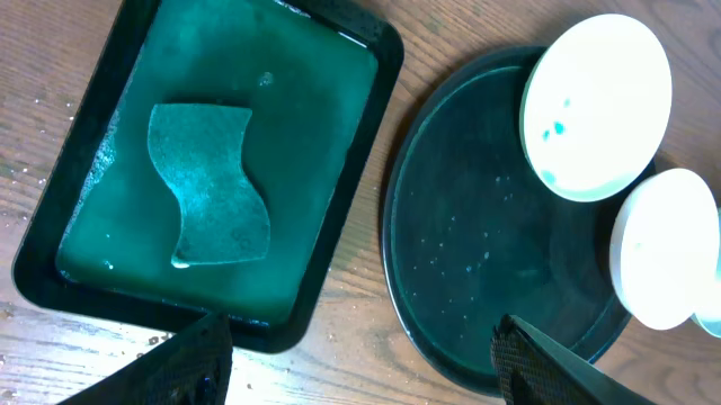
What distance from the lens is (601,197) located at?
1.309ft

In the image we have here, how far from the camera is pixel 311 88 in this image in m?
0.305

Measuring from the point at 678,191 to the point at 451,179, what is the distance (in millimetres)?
294

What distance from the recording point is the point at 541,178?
37.4 centimetres

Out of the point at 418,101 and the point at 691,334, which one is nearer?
the point at 418,101

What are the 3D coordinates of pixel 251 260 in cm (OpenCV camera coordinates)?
(-8.2, 4.2, 27.0)

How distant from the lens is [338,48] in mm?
310

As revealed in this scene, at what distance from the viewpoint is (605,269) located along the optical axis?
43.7 cm

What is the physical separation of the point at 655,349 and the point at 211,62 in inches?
24.56

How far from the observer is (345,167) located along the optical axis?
0.317 metres

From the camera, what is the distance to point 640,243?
0.427 meters

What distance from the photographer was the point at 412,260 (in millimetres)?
345

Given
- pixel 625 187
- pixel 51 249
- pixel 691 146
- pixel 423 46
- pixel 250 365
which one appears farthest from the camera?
pixel 691 146

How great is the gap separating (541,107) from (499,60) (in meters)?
0.063

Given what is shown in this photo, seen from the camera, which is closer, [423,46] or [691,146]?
[423,46]

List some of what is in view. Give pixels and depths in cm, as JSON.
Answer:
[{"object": "sponge", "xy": [208, 186], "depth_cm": 26.2}, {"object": "rectangular tray", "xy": [304, 135], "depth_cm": 30.6}]

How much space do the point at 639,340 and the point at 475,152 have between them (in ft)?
1.163

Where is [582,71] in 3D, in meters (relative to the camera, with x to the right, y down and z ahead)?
(0.229, -0.137, 0.377)
